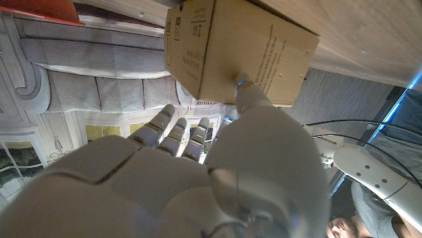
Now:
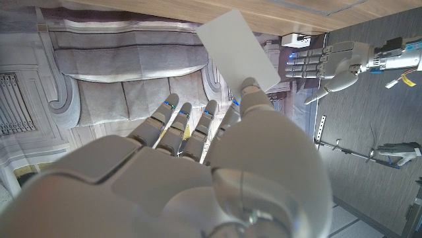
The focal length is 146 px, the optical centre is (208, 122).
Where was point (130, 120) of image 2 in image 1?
[102, 112]
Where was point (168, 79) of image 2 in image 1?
[142, 80]
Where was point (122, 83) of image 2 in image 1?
[95, 78]
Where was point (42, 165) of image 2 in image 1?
[9, 144]
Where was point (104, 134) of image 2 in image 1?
[75, 121]
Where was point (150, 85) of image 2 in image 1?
[123, 84]
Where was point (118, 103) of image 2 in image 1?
[90, 95]
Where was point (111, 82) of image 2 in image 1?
[84, 75]
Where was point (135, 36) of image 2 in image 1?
[112, 36]
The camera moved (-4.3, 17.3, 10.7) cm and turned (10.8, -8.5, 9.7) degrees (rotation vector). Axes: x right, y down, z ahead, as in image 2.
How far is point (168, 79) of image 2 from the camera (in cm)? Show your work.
Match in image 1: (142, 80)
Lens distortion: small
Without the rotation = (142, 80) rotated by (-10.8, 8.5, -9.7) degrees = (165, 119)
Parallax in y = 119 - 79 = 40 px
Pixels from centre = 119 - 122 = -3 px
Depth = (focal length * move down - pixels from centre * move ahead) / parallax = (146 * 17.3 - (-3) * 10.7) / 40 = (2525.8 - (-32.1)) / 40 = 2557.9 / 40 = 63.9 cm
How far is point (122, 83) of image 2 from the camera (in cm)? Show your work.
Match in image 1: (95, 78)
Lens distortion: small
Without the rotation = (95, 78) rotated by (-10.8, 8.5, -9.7) degrees = (126, 125)
Parallax in y = 125 - 83 = 42 px
Pixels from centre = 125 - 122 = 3 px
Depth = (focal length * move down - pixels from centre * move ahead) / parallax = (146 * 17.3 - 3 * 10.7) / 42 = (2525.8 - 32.1) / 42 = 2493.7 / 42 = 59.4 cm
